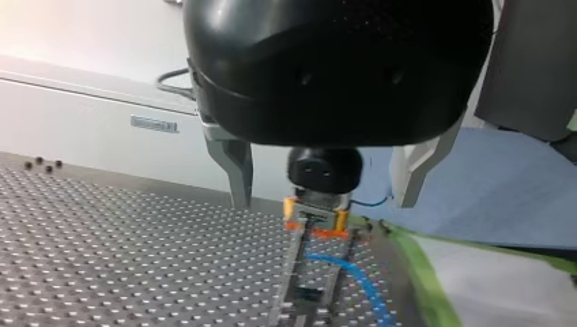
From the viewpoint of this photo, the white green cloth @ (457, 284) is 54.6cm away.
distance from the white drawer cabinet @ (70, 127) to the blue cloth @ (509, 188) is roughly 107.1cm
